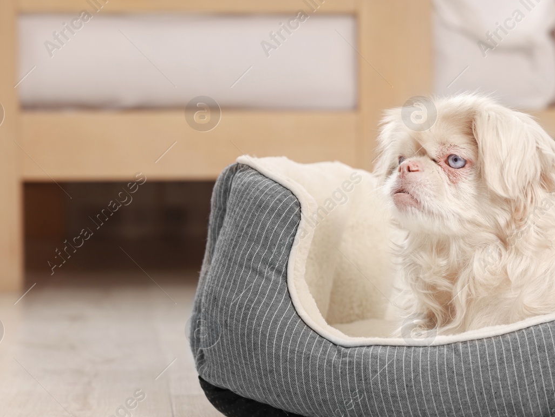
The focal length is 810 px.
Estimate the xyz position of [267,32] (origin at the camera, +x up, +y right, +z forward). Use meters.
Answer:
(0.46, -0.03, 2.13)

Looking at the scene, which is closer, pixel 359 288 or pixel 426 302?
pixel 426 302

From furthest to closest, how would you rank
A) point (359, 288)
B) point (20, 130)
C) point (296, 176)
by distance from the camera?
point (20, 130) → point (359, 288) → point (296, 176)

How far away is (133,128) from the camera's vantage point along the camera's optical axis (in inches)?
84.0

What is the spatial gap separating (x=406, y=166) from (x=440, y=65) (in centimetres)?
131

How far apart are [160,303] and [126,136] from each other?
0.45 m

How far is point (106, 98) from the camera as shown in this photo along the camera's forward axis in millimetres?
2143

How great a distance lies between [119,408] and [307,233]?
37 centimetres

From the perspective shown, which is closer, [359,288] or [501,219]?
[501,219]

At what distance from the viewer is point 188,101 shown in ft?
7.03

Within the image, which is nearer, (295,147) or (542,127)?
(542,127)

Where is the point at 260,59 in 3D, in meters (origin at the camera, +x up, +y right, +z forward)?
(0.39, -0.04, 2.13)

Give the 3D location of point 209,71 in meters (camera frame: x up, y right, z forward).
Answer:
(0.35, -0.18, 2.12)

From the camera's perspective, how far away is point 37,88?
2.15 metres

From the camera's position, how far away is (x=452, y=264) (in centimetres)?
104

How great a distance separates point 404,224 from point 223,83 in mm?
1196

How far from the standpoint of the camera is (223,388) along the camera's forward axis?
1014 millimetres

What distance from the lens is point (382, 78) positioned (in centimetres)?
215

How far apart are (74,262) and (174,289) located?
78cm

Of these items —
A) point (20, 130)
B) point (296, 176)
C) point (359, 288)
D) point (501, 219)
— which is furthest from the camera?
point (20, 130)

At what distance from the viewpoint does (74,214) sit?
3850 mm

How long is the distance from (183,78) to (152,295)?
1.88 feet

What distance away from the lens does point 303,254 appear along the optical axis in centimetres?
100
